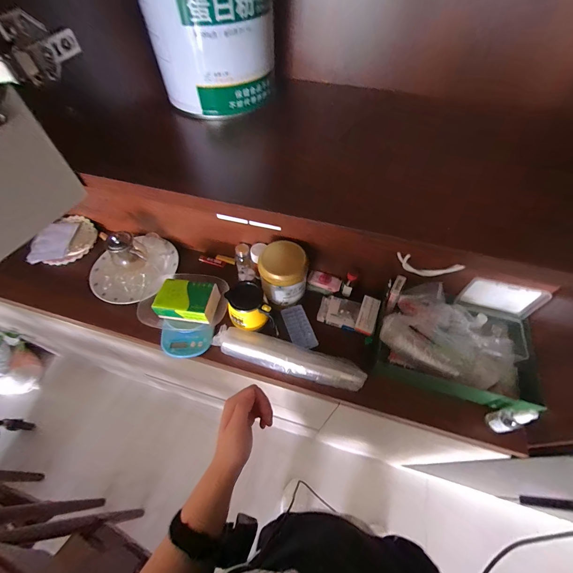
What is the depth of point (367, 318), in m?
0.729
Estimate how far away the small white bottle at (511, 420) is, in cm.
57.5
